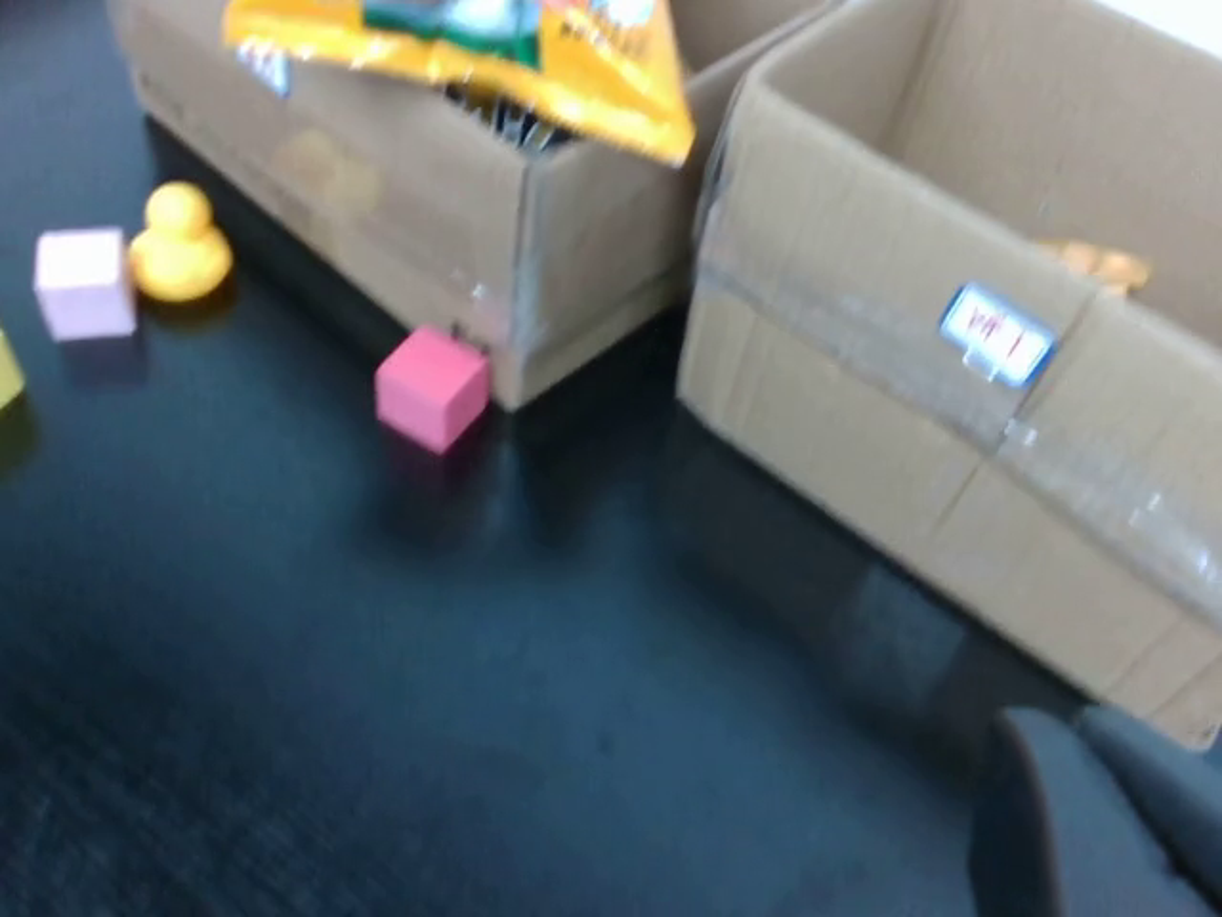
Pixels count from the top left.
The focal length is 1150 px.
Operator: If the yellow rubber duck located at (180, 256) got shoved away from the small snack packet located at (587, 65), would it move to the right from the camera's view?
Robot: No
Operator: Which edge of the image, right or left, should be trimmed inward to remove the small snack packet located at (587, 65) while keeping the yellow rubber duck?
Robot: Right
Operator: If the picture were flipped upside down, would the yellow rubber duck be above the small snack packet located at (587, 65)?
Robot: Yes
